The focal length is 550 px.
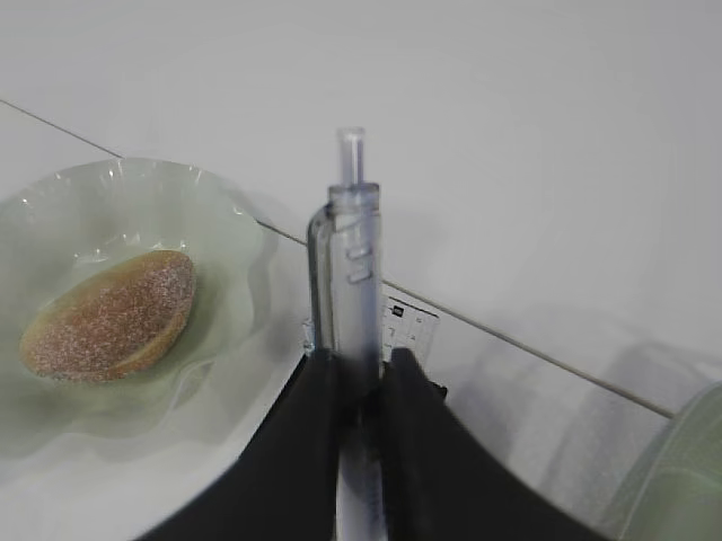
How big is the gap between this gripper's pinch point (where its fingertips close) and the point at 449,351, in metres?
0.276

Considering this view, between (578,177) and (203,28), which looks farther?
(203,28)

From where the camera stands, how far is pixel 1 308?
39.0 cm

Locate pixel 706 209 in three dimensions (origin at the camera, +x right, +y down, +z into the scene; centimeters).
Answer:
(27.7, -3.2, 45.1)

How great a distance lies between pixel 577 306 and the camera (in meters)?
0.404

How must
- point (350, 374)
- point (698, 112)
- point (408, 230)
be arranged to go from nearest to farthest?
point (350, 374) → point (408, 230) → point (698, 112)

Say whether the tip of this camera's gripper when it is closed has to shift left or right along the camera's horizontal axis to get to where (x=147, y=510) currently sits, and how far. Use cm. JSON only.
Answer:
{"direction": "left", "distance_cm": 12.8}

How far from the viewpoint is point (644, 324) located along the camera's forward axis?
0.395 meters

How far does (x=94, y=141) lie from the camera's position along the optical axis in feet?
1.700

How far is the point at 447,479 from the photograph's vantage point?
72 millimetres

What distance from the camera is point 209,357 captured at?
373 millimetres

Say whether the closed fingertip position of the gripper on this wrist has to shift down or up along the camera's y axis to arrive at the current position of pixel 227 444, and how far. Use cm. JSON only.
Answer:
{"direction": "down", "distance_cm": 10.0}

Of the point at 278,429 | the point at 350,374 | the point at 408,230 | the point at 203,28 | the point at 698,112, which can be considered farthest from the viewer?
the point at 203,28

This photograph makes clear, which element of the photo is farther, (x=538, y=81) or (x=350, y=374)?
(x=538, y=81)

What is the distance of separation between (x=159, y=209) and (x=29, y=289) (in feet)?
0.352

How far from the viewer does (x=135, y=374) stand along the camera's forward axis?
1.246ft

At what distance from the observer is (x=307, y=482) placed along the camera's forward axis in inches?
2.81

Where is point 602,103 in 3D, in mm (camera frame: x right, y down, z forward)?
(225, -137, 523)

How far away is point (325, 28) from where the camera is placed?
600 mm

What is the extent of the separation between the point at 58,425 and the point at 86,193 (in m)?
0.173

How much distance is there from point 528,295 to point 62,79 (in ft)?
1.645

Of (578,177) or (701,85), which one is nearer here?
(578,177)

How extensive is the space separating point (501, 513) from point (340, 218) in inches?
2.37

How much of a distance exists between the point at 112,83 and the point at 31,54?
113mm

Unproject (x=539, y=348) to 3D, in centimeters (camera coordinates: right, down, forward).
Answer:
(12.3, 7.0, 38.7)

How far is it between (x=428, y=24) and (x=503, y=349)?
1.244 ft

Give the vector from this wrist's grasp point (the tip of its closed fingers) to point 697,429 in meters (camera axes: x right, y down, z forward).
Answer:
(0.183, 0.073, 0.183)
